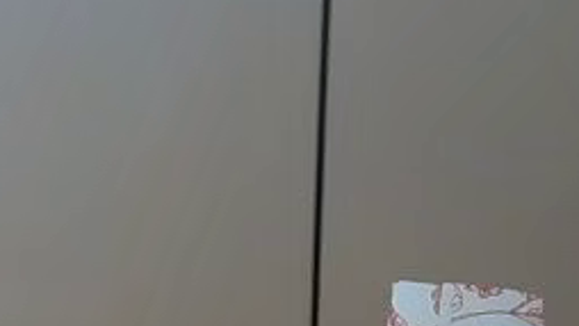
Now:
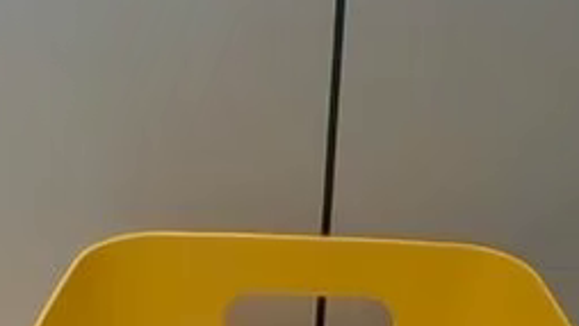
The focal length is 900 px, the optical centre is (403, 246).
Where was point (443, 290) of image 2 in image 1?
out of view
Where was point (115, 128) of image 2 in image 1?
out of view
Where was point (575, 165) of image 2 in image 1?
out of view
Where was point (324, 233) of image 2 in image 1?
out of view
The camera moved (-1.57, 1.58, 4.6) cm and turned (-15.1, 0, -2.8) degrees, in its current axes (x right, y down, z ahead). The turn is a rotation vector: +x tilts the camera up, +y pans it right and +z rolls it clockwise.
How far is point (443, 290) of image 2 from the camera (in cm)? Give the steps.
Same point in image 1: out of view, so can't triangulate
Depth ≈ 42.5 cm
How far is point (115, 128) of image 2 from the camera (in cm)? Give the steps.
Same point in image 1: out of view, so can't triangulate
Depth ≈ 39.3 cm
